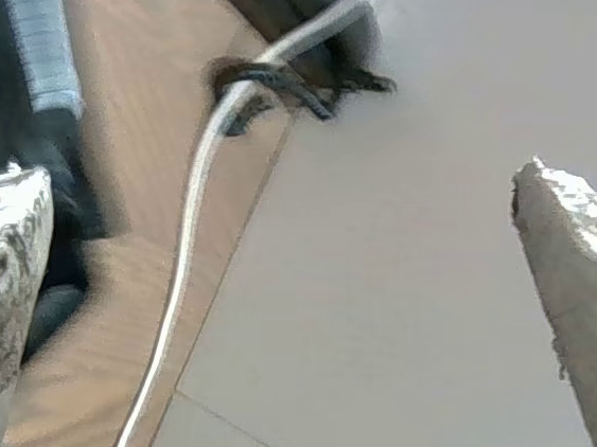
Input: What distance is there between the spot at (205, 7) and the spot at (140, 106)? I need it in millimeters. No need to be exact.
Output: 105 mm.
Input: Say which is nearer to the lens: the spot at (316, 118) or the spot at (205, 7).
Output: The spot at (205, 7).
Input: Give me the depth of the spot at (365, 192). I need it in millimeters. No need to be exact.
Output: 736 mm.
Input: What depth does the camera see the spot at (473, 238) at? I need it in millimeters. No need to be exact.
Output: 681 mm.
